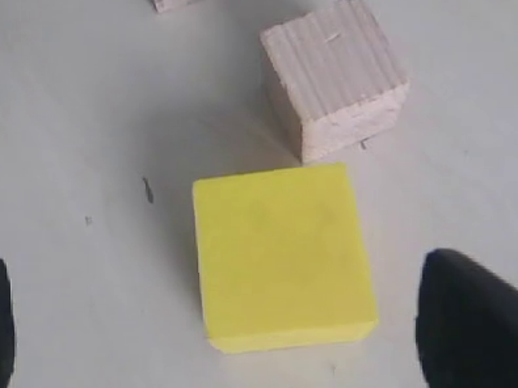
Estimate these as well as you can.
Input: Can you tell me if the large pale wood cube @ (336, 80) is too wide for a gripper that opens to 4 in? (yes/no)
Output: no
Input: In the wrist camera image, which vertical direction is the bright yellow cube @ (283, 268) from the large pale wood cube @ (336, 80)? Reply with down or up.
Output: down
